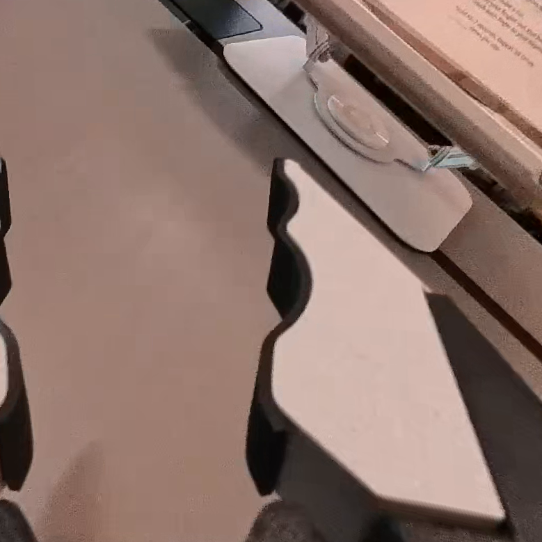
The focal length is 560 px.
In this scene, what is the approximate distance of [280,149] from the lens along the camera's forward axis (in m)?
0.41

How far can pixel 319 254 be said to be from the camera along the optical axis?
10.2 cm

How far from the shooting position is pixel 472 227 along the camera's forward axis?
0.52m

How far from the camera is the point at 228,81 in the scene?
0.42 m

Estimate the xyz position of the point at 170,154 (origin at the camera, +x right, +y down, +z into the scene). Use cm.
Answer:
(-6.2, -7.2, 32.6)

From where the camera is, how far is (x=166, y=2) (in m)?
0.45

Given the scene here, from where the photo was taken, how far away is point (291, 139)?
0.43 m

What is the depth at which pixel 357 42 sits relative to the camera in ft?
1.13

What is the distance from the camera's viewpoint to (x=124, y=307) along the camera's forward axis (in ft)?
0.79

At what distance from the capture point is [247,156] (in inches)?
14.83
